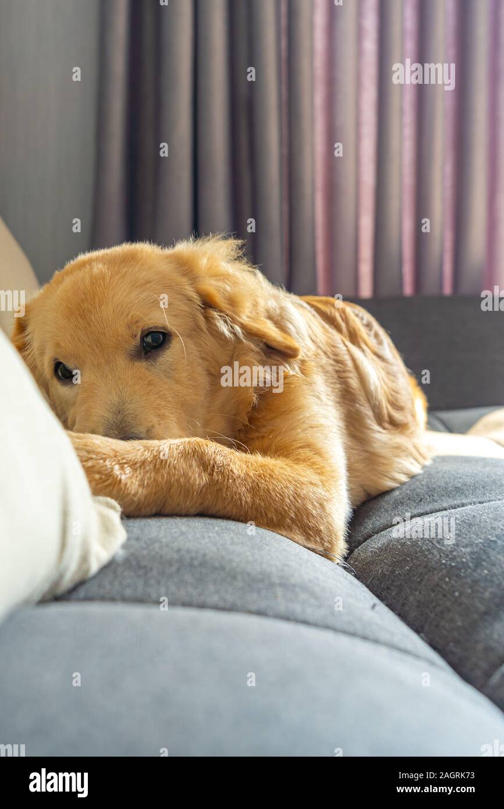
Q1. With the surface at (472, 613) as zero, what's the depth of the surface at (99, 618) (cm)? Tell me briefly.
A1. -8.3 cm.

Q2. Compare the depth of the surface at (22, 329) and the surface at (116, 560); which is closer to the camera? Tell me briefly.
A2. The surface at (116, 560) is nearer the lens.

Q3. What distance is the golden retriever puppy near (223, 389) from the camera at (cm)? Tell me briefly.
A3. Estimated at 83.1 cm.

